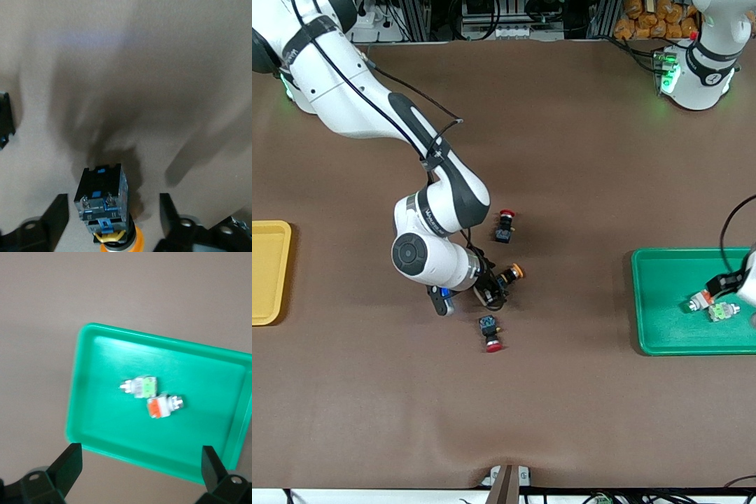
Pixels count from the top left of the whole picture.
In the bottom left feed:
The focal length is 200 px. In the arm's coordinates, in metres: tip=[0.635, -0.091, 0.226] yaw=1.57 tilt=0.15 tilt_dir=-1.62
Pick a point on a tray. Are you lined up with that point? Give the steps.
Tray: at (205, 364)
Where the gripper would land: (166, 405)
Gap right in the image ≈ 0.069 m
Gap up in the image ≈ 0.072 m
Image right, in the arm's axes = (cos(yaw), sin(yaw)) = (cos(1.57), sin(1.57)) = (0.001, 1.000)
Image up, in the arm's axes = (-sin(yaw), cos(yaw)) = (-1.000, 0.001)
Move = gap right × image right + gap up × image up = 0.069 × (0.001, 1.000) + 0.072 × (-1.000, 0.001) = (-0.072, 0.069) m
New position = tip + move = (0.635, -0.091) + (-0.072, 0.069) = (0.563, -0.022) m
Length of the move = √((-0.072)² + 0.069²) = 0.100 m
Lined up (within 0.02 m)? 0.100 ≥ 0.02, so no
